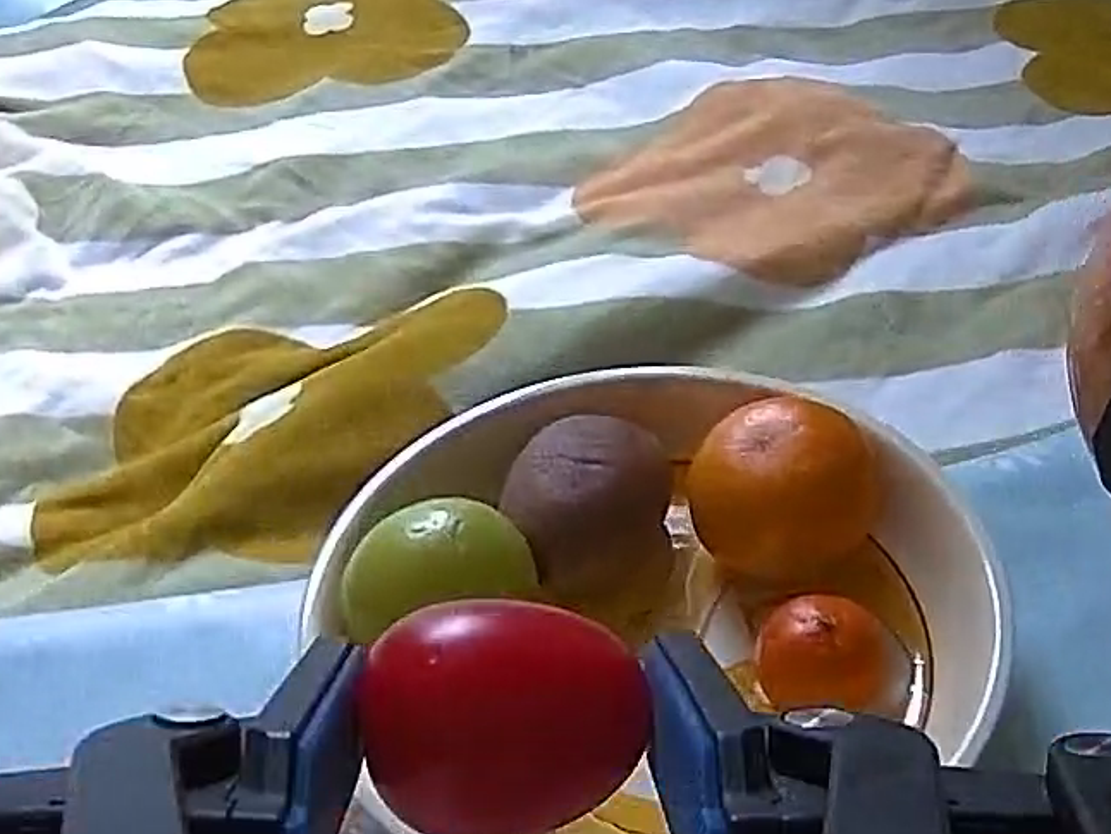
**Question:** Sweeping your gaze from the left side of the picture, which of the large orange @ column 781, row 492 or the small red tomato @ column 504, row 717 would you notice later?
**Answer:** the large orange

**Question:** To move the large orange @ column 781, row 492 closer to the middle of the picture, which way would it have to go, left or right?
**Answer:** left

**Question:** Moving the large orange @ column 781, row 492 and the small red tomato @ column 504, row 717 only sideways so that one eclipses the other as seen from the camera, which gets eclipsed, the small red tomato @ column 504, row 717 or the large orange @ column 781, row 492?
**Answer:** the large orange

**Question:** Is the part of the bowl @ column 934, row 578 lost if only the right half of the frame is kept?
**Answer:** no

